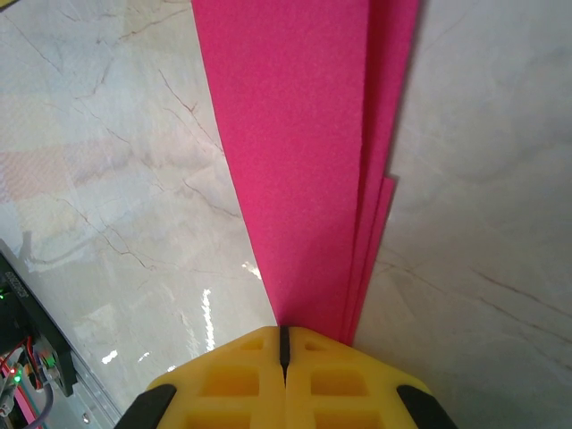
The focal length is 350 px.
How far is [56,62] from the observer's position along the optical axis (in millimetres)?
138

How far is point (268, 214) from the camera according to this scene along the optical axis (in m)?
0.083

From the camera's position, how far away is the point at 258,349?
79 mm

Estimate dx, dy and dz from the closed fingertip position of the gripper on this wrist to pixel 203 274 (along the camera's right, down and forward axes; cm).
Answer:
(-2.7, -1.6, 2.2)

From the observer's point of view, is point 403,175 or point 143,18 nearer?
point 403,175

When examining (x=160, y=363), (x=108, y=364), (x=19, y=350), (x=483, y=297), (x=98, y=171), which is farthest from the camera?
(x=19, y=350)

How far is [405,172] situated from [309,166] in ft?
0.062

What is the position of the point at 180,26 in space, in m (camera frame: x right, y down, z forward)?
(-0.025, -0.047, 0.086)

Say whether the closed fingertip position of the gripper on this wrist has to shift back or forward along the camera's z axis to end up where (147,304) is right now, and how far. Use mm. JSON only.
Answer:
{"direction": "forward", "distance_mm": 60}

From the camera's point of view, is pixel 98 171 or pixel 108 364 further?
pixel 108 364

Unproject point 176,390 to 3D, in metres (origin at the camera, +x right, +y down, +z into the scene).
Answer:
(-0.019, 0.031, 0.062)

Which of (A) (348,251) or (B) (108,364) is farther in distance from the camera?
(B) (108,364)

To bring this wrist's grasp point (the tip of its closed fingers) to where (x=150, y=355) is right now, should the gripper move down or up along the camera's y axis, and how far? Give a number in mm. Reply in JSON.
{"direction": "down", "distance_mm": 33}

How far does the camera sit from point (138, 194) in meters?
0.127

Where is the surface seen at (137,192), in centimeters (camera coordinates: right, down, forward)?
(-5.2, -0.8, 12.7)

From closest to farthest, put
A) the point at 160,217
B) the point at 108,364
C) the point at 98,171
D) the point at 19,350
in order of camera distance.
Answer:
the point at 160,217 < the point at 98,171 < the point at 108,364 < the point at 19,350

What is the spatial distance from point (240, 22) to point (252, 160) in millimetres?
28

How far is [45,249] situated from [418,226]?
263 mm

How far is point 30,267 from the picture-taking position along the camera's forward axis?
0.296m

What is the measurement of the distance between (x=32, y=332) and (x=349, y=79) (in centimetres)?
38.9

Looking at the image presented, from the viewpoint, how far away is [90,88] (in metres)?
0.126

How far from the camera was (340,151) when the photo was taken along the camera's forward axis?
6.6 centimetres

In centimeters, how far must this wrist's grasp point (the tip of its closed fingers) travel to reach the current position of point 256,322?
1.5

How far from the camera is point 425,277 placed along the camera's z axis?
0.064 m

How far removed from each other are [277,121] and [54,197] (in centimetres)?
17.4

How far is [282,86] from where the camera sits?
0.068 metres
